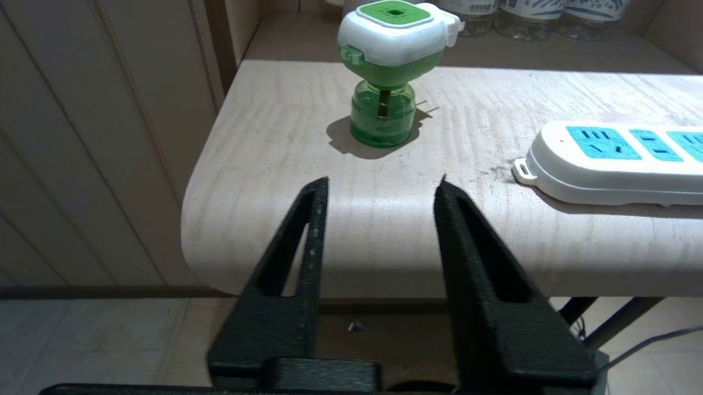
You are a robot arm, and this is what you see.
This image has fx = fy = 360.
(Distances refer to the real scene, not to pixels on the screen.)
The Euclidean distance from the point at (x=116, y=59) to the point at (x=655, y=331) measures 132.4 cm.
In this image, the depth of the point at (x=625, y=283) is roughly 23.9 cm.
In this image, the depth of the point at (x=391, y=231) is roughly 21.4 cm.
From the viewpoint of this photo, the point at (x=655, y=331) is 92.8 cm away.
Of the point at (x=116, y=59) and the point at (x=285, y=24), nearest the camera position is the point at (x=285, y=24).
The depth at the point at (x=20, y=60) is 54.9 cm.
